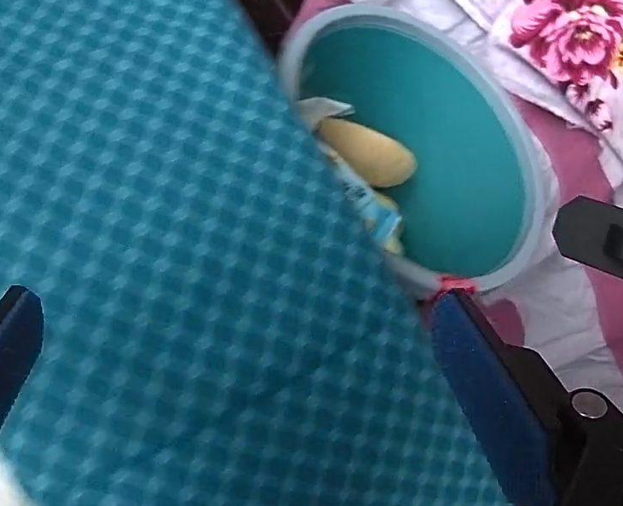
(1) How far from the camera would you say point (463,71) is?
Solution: ~42.7 centimetres
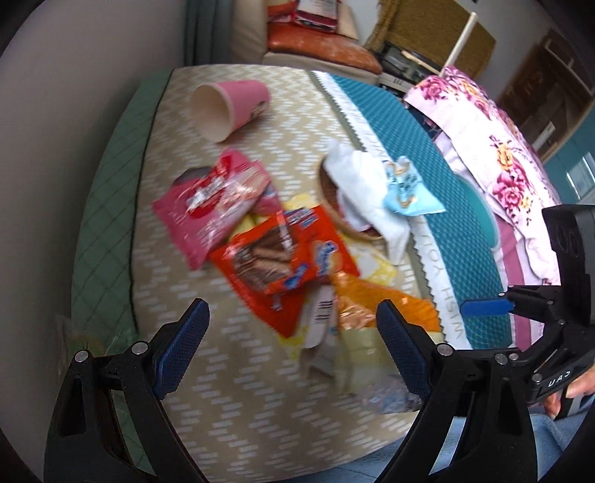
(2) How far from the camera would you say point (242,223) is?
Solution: ~18.1 centimetres
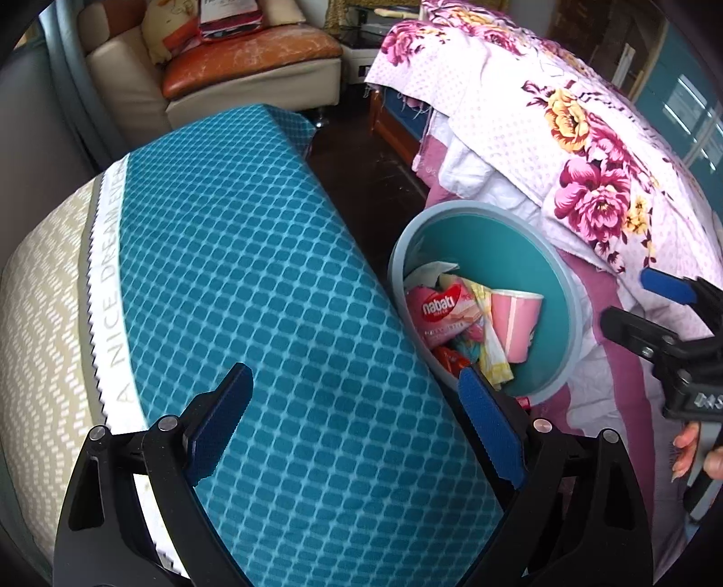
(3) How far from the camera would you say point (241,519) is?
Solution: ~11.4 centimetres
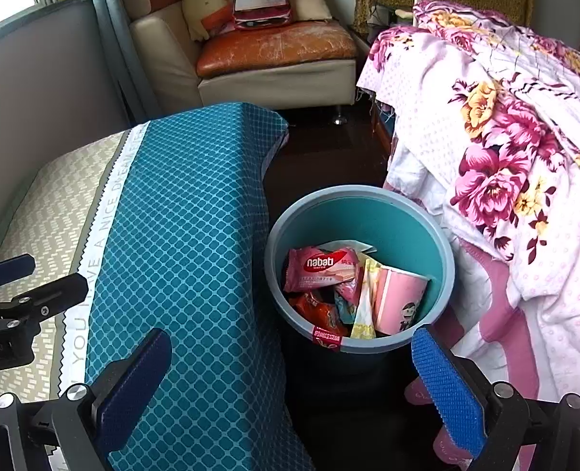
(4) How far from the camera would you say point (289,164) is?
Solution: ~120.0 centimetres
